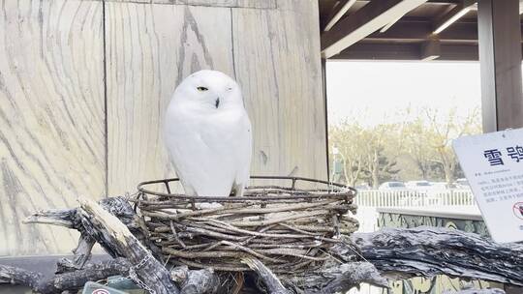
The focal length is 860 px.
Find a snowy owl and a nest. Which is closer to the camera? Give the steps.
Snowy owl: pixel (209, 134), depth ≈ 335.7 cm
Nest: pixel (249, 223), depth ≈ 299.1 cm
Compare the depths: 299.1 < 335.7
Closer to the camera: nest
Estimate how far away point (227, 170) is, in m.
3.412
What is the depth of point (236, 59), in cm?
477.0
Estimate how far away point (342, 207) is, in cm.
310.1
